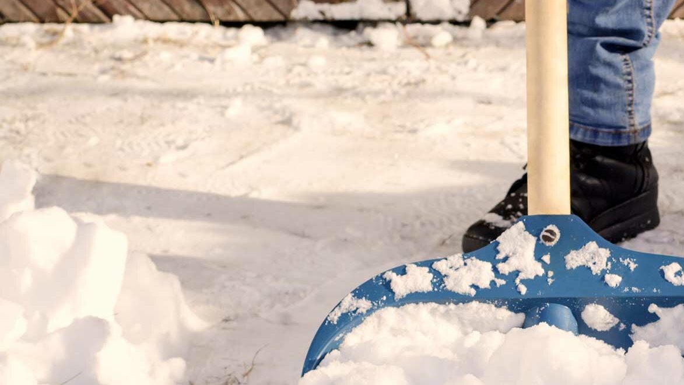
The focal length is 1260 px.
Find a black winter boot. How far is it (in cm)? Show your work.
Location: (592, 195)
Edges: (466, 230), (657, 178)
Apparent size = √((657 − 466)² + (230 − 178)²) = 198 px
Real size ≈ 31.2 cm
Distance from the camera = focal length × real size ÷ apparent size = 1260 × 31.2 ÷ 198 = 198.5 cm
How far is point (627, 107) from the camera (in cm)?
195.3
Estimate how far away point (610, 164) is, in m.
1.977
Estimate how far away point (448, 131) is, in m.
2.617
